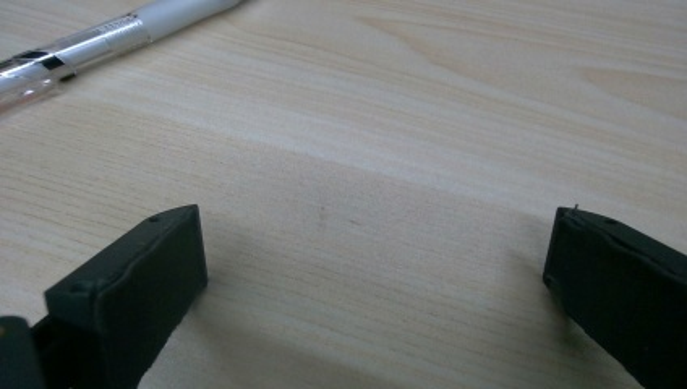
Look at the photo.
Operator: What's the depth to the spot at (535, 174)? Round it. Say it as you would aloud.
Robot: Eleven centimetres.
Operator: What's the depth to the spot at (62, 219)? Round it. Say it as you would aloud.
Robot: Eleven centimetres.
Operator: What's the depth to the spot at (307, 170)? Round it. Say it as you would aloud.
Robot: Eleven centimetres.
